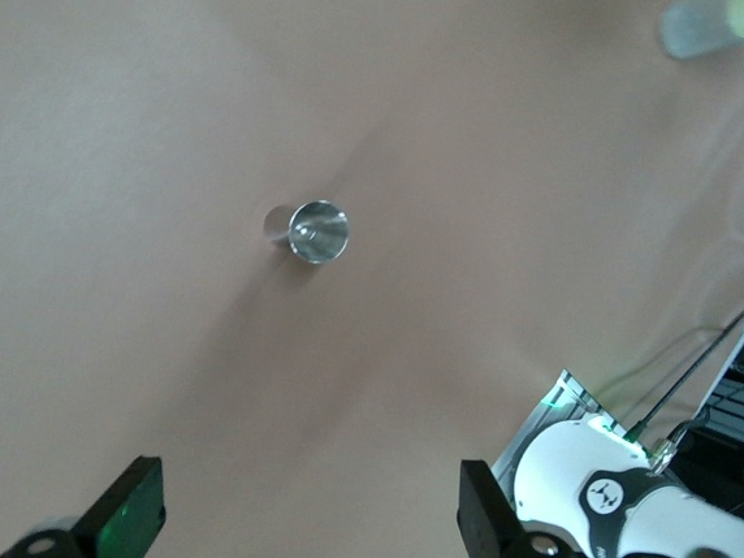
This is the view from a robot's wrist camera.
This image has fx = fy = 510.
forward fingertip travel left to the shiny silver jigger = 0.232 m
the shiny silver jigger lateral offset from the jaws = 0.015 m to the left
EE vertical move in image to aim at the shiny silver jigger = Up
